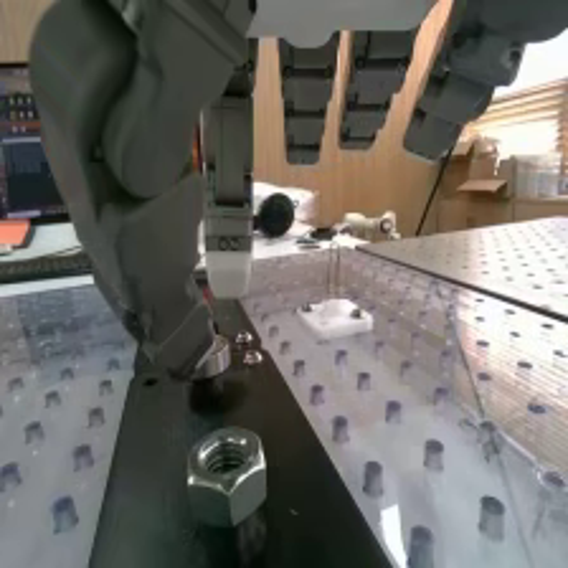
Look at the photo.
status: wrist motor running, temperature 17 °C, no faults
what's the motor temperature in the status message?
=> 17 °C
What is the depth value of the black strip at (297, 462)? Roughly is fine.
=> 0.11 m
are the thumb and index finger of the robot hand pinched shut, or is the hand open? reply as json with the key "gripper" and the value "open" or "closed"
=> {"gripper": "open"}
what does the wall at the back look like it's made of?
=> wood or wood paneling
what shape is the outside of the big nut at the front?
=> hexagonal
